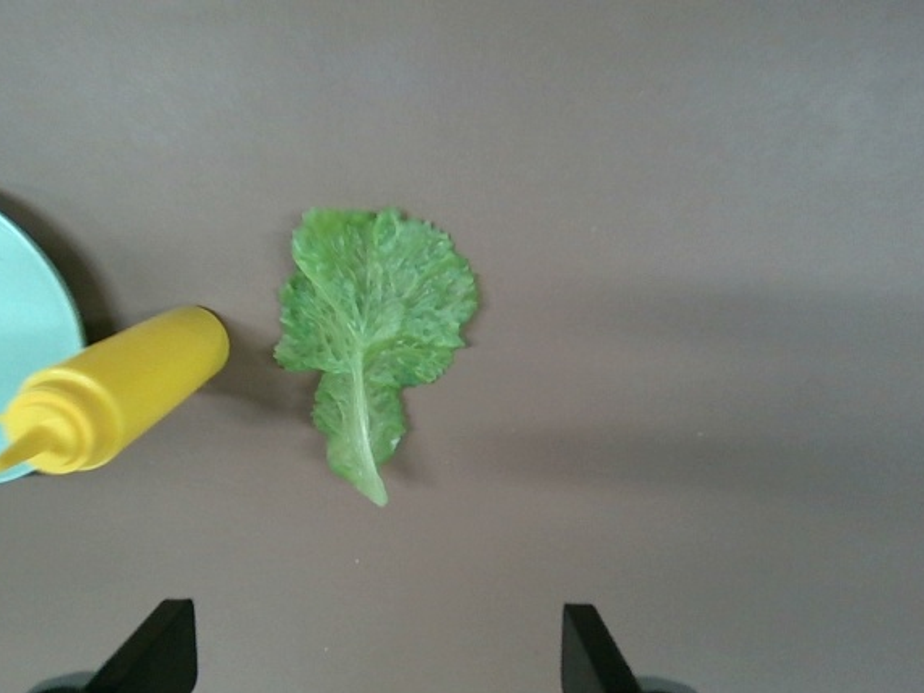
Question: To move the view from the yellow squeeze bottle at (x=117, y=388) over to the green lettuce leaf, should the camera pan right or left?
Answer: right

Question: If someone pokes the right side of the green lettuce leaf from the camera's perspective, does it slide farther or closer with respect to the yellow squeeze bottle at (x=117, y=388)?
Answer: closer

